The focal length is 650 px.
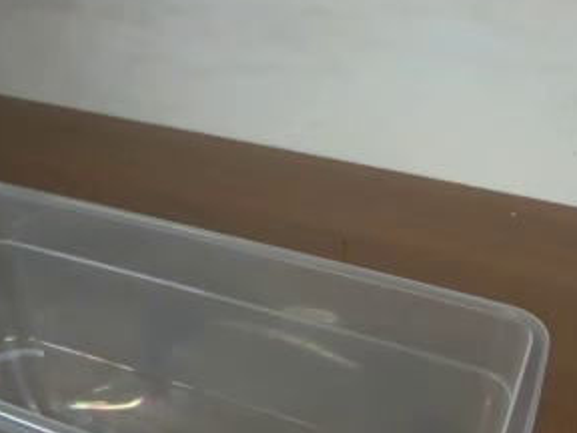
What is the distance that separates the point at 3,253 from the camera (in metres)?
0.39

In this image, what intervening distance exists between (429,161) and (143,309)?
1.227 feet

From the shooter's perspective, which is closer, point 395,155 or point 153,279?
point 153,279

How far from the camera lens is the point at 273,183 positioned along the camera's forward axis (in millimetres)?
649

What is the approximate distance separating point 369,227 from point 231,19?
28.4 centimetres

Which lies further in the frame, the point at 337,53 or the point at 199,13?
the point at 199,13

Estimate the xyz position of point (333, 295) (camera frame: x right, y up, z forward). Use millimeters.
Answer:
(22, -37, 300)

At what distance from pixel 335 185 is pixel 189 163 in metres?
0.16

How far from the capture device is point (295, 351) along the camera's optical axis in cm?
32.7

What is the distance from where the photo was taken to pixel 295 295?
31.2cm

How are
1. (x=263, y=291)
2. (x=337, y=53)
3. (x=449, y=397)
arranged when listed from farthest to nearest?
1. (x=337, y=53)
2. (x=263, y=291)
3. (x=449, y=397)

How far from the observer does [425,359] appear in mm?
287

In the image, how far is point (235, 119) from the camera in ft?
2.46

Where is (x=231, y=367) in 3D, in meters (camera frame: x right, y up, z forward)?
(-0.030, -0.082, 0.356)

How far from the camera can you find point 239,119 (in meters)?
0.75

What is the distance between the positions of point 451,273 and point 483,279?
0.03 m

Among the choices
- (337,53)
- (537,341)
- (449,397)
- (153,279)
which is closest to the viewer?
(537,341)

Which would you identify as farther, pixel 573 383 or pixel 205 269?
pixel 573 383

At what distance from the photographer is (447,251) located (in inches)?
20.47

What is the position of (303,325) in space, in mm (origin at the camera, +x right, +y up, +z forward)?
(8, -53, 318)

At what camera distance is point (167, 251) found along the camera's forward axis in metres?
0.34

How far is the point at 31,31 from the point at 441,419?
739 millimetres

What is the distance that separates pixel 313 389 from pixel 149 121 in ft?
1.81
